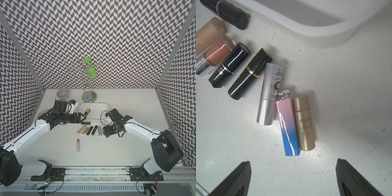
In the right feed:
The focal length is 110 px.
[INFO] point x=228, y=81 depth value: 17.4 cm
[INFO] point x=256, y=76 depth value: 15.1 cm
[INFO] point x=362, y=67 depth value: 13.4 cm
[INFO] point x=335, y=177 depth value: 14.8 cm
